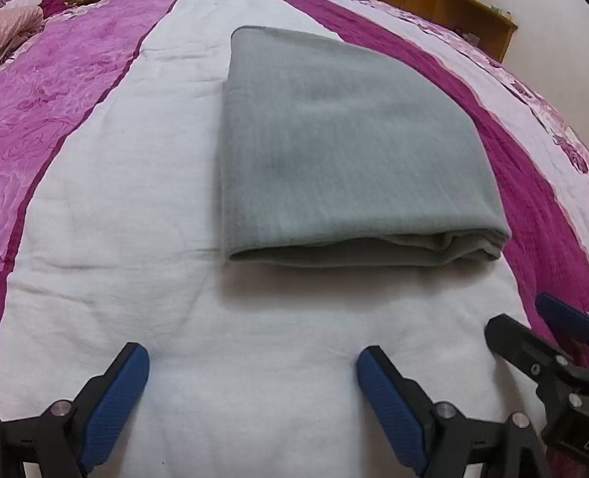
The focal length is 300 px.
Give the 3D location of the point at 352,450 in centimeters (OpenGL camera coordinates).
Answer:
(2.3, -7.2, -8.2)

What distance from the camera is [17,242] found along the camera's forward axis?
10.3cm

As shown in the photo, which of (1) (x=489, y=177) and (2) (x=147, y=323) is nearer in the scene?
(2) (x=147, y=323)

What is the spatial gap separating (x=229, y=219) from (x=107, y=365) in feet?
0.23

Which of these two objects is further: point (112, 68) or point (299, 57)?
point (112, 68)

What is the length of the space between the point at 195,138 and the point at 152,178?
0.04 m

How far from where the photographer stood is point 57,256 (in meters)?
0.10

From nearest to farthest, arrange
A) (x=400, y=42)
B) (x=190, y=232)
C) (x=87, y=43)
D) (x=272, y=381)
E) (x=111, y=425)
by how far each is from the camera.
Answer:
(x=111, y=425)
(x=272, y=381)
(x=190, y=232)
(x=87, y=43)
(x=400, y=42)

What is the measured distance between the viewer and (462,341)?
0.11 meters

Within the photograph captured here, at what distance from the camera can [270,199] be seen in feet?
0.35

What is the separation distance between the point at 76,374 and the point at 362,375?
0.11 meters

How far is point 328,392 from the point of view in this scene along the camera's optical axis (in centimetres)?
9.4

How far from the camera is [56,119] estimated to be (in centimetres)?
18.2

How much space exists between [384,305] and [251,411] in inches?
2.66

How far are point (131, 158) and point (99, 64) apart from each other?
0.26 meters

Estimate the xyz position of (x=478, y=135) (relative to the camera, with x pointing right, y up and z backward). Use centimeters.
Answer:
(11.4, 6.5, -14.8)

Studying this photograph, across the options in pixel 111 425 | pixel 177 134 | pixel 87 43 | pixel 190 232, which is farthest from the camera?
pixel 87 43

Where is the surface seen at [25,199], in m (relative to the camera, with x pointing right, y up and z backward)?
(-0.155, 0.029, -0.119)

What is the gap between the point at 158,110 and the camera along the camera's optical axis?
0.18 m

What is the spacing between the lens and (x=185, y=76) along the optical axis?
0.23m

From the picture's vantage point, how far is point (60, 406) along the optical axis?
5.2 cm

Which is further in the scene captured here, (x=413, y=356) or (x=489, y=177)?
(x=489, y=177)

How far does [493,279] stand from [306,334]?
0.11 m
